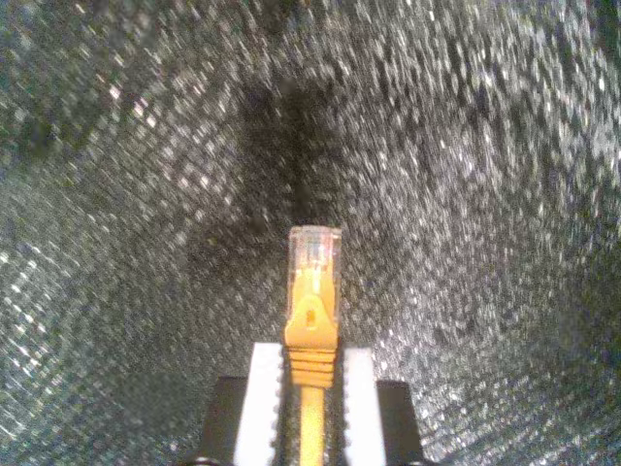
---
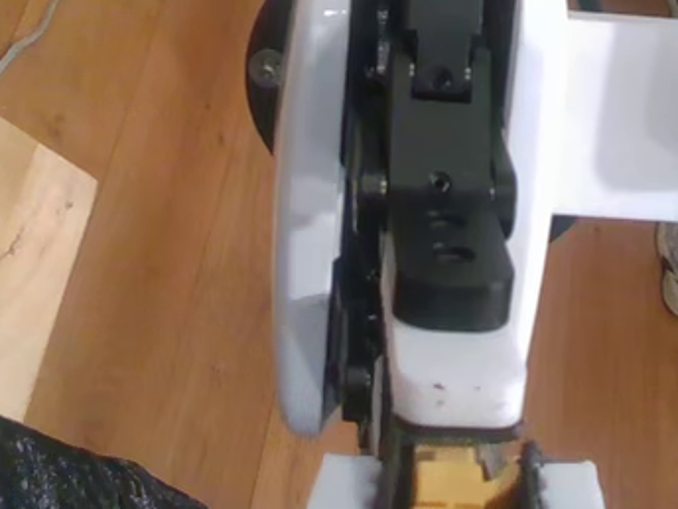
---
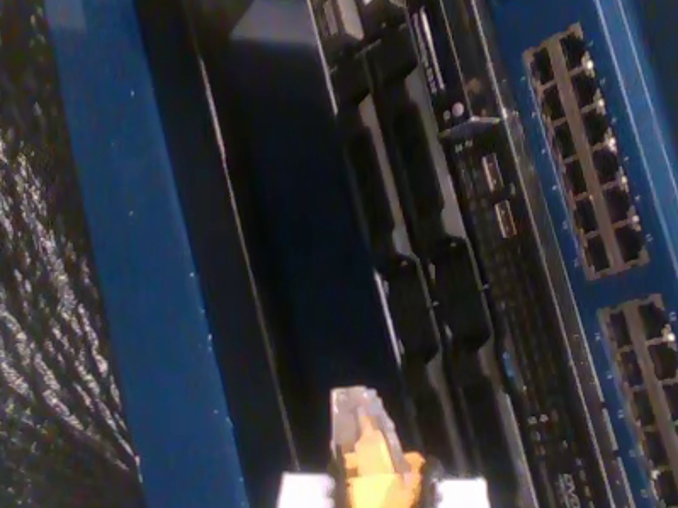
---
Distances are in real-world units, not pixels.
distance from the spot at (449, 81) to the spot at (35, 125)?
About 18.5 cm

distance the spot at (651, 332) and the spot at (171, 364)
About 25.4 cm

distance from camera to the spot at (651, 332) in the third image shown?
About 34.8 cm

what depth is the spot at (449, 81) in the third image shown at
About 37.9 cm

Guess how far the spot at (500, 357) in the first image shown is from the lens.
About 35.0 cm

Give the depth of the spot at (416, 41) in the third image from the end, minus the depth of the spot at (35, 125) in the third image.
-10.1 cm

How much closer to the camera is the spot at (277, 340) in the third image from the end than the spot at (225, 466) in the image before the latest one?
144.9 cm

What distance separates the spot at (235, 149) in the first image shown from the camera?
About 35.5 cm

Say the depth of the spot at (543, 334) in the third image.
About 37.0 cm

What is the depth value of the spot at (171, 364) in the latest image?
About 51.5 cm

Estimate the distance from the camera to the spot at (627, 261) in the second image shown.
About 276.3 cm

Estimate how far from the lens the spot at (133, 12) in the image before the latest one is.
About 188.6 cm

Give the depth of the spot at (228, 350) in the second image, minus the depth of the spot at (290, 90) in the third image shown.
127.3 cm

